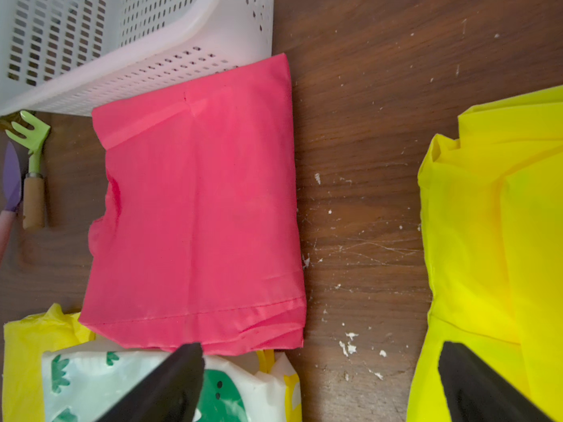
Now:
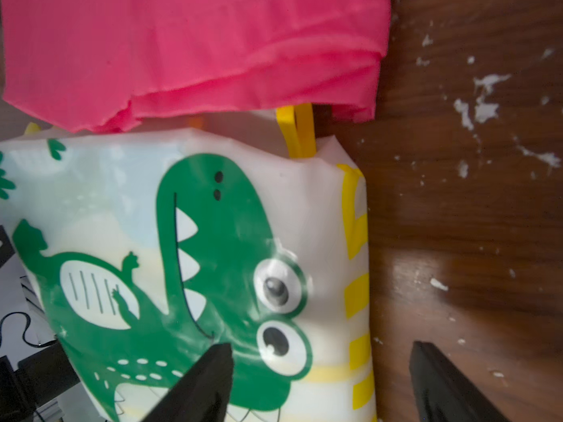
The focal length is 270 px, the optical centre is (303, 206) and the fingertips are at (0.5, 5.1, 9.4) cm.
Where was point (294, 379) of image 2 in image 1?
out of view
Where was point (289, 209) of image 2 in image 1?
[258, 408]
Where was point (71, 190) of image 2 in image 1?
[114, 386]
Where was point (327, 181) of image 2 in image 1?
[278, 392]
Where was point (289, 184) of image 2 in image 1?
[258, 393]
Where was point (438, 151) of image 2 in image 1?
[335, 365]
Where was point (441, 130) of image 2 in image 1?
[335, 354]
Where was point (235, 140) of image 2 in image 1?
[230, 362]
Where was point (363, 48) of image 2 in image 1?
[295, 324]
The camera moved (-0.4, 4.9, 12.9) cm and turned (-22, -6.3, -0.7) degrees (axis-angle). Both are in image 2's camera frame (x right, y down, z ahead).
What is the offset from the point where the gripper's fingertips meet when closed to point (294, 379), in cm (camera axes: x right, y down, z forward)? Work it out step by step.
Same point in image 1: out of view, so can't triangulate
Estimated depth: about 11.2 cm
Right of the camera: about -0.4 cm
Down from the camera: about 6.7 cm
Offset = (right, down, depth) - fingertips = (-0.4, 6.7, 11.2) - (0.5, 5.1, 9.4) = (-0.9, 1.6, 1.8) cm
Between the fingers? no
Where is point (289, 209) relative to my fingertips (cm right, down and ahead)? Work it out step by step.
Same point in image 1: (258, 408)
Lens distortion: small, but non-square pixels can throw off triangulation
Estimated depth: about 9.9 cm
Right of the camera = (x - centre x) * depth / focal length = (289 - 303) * 9.9 / 270 = -0.5 cm
Down from the camera = (y - centre y) * depth / focal length = (209 - 206) * 9.9 / 270 = 0.1 cm
Offset = (right, down, depth) - fingertips = (-0.5, 0.1, 9.9) - (0.5, 5.1, 9.4) = (-1.0, -5.0, 0.5) cm
Between the fingers? no
